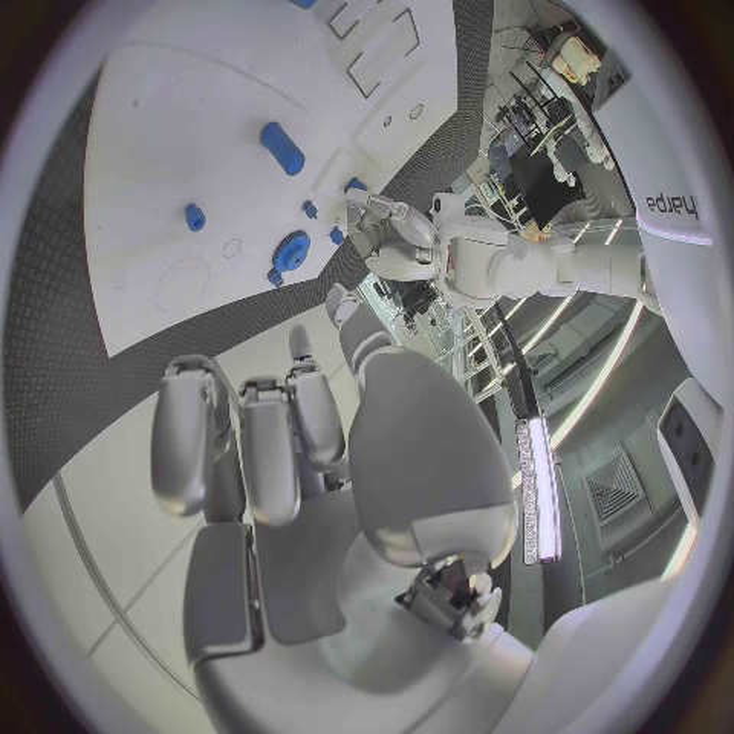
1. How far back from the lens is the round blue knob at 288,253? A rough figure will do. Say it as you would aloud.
Twenty-six centimetres.
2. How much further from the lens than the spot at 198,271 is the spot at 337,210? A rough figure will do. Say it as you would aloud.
Eleven centimetres.
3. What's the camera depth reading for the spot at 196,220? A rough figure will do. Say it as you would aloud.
Eleven centimetres.
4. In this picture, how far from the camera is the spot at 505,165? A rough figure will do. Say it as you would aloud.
One hundred twenty-three centimetres.
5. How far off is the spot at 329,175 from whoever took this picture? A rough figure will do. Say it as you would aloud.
Twenty centimetres.
